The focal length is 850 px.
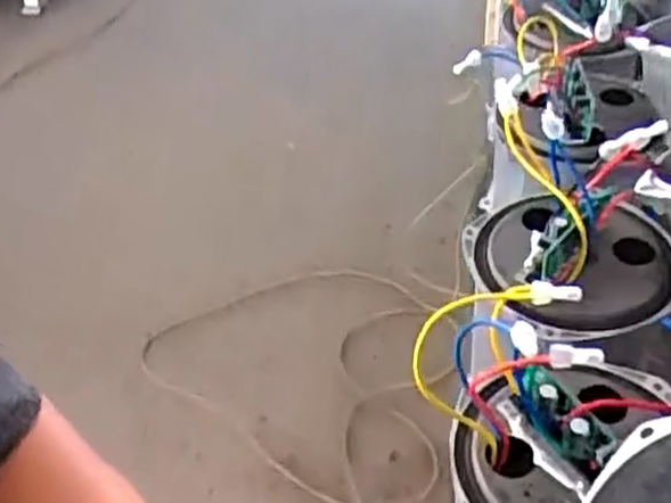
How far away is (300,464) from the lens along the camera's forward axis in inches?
68.38

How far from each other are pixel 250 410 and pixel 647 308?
55.43 inches

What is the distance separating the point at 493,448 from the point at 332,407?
4.606 ft

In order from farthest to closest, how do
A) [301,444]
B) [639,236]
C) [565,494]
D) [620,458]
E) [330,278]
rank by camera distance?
[330,278]
[301,444]
[639,236]
[565,494]
[620,458]

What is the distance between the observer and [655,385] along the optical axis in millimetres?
491

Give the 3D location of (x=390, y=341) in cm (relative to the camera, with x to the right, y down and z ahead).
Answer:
(12.5, 20.8, 194.2)

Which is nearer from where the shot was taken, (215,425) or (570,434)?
(570,434)

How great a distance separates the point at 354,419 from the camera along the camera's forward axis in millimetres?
1803

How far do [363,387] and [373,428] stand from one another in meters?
0.119

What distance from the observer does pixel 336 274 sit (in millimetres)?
2188

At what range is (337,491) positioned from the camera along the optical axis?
1671 millimetres

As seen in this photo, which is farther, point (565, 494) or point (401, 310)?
point (401, 310)

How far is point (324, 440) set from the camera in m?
1.786

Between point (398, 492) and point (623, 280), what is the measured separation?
1.212 m

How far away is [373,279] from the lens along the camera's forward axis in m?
2.130

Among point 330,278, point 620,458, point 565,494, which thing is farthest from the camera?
point 330,278

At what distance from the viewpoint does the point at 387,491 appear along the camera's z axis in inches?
67.06

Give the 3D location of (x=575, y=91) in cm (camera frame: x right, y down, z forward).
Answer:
(18.6, -12.4, 66.1)

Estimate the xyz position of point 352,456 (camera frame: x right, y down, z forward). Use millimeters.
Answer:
(36, 429, 1767)

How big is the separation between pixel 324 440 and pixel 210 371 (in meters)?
0.439

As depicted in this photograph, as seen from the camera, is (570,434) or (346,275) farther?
(346,275)

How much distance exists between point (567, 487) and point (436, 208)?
220.7cm

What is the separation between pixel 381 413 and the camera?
70.40 inches
